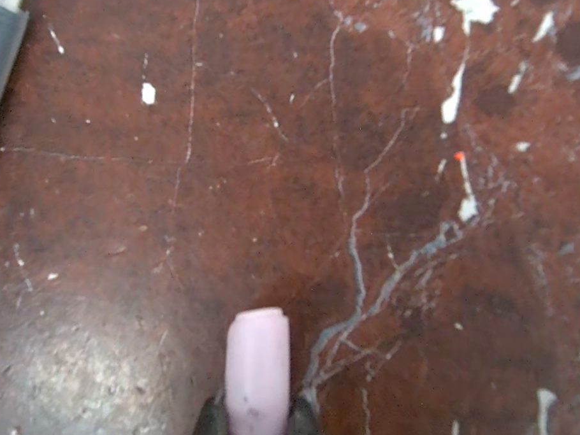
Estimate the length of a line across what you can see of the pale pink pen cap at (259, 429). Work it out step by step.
True size: about 1.1 cm
Edge pixels: (229, 429), (285, 429)
Apparent size = 285 - 229 = 56 px
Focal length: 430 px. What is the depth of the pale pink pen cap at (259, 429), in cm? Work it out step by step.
Depth = focal length * true size / apparent size = 430 * 1.1 / 56 = 8.4 cm
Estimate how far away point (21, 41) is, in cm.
11.5
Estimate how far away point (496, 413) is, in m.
0.094
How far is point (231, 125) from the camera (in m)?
0.107
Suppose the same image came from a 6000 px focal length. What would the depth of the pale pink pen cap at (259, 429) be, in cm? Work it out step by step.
Depth = focal length * true size / apparent size = 6000 * 1.1 / 56 = 117.9 cm
